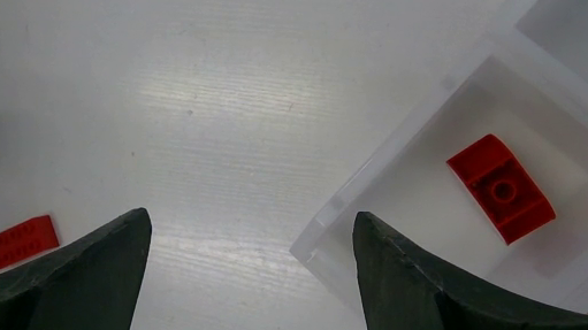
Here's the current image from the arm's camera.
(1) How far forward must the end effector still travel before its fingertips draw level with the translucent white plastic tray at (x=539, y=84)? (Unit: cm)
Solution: Approximately 9.5 cm.
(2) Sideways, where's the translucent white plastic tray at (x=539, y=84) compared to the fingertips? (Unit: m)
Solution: Right: 0.142 m.
